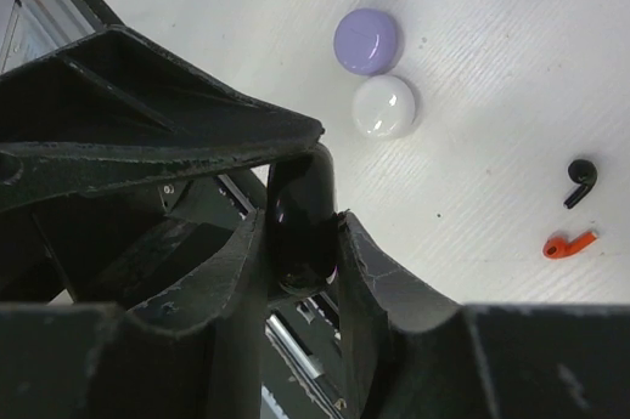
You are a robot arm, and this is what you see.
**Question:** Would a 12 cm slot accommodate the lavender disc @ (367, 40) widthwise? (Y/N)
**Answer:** Y

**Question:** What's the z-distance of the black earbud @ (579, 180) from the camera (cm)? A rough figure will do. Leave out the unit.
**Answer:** 29

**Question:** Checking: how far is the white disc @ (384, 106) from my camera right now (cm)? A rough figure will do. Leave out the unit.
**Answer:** 35

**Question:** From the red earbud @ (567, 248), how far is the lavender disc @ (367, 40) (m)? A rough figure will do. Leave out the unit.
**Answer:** 0.19

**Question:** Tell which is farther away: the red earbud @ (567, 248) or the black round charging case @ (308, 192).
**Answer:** red earbud

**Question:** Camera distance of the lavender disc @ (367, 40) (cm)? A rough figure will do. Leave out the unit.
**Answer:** 35

